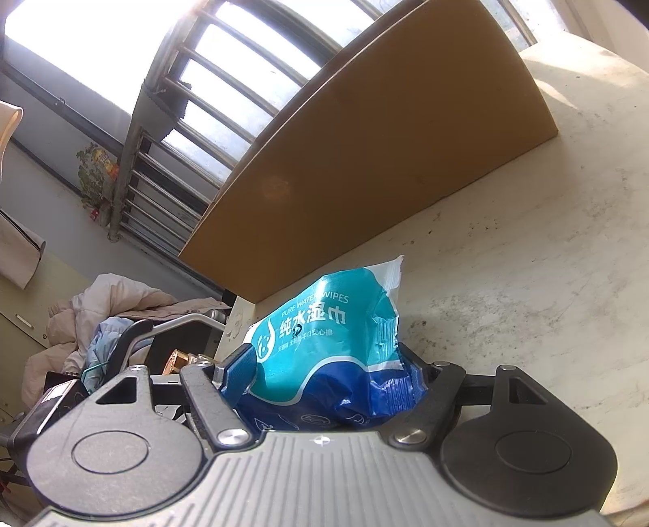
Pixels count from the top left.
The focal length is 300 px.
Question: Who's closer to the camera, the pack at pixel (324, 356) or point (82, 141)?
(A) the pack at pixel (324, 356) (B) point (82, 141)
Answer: A

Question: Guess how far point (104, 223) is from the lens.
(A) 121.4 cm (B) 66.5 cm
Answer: A

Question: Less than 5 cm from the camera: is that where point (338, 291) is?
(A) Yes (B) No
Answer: B

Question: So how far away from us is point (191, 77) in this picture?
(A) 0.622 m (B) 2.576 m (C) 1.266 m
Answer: A

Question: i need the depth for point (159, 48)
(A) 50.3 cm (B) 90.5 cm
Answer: A

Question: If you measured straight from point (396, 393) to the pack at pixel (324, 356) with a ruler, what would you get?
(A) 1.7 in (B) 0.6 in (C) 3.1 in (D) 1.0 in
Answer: D

